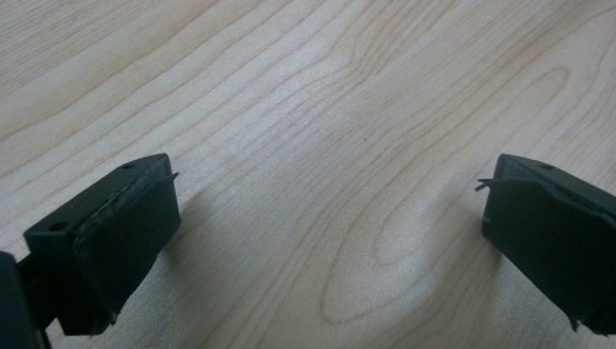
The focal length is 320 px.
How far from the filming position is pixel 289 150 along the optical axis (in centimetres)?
10.5

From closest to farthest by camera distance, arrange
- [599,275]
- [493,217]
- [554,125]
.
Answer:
[599,275] < [493,217] < [554,125]

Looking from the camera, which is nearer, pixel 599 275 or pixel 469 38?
pixel 599 275

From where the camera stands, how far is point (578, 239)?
6.1 centimetres

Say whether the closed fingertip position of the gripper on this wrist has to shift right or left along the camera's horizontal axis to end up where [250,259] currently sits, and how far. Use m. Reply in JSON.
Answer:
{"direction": "left", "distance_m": 0.021}

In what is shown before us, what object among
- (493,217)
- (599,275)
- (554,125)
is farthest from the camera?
(554,125)

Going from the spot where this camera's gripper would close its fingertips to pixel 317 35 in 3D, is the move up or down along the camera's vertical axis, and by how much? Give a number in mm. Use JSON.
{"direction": "up", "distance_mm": 50}

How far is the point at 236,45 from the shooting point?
4.78 inches

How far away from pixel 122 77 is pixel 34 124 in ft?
0.109

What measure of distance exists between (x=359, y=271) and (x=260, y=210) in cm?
3.4

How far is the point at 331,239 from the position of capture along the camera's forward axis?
0.094 metres

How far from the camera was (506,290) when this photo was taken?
0.289ft

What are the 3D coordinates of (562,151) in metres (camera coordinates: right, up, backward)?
(0.085, 0.008, -0.104)

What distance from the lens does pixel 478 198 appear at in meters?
0.098

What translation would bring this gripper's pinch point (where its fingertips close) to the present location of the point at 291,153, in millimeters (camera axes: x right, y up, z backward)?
(-10, 2, 3)

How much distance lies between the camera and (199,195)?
9.9cm

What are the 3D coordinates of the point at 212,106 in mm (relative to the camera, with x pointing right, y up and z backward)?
(-34, 24, -111)

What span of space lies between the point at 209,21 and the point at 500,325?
144 mm

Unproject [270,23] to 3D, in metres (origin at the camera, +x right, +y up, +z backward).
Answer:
(-0.015, 0.060, -0.125)

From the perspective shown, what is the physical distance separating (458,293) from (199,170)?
0.281 feet

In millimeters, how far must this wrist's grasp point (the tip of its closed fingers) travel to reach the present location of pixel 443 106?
47

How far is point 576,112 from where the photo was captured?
110 millimetres

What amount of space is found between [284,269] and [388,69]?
3.17 inches

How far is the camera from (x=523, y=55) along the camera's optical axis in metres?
0.120

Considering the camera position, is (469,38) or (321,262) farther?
(469,38)

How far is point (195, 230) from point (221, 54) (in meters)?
0.067

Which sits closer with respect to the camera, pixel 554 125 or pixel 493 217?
pixel 493 217
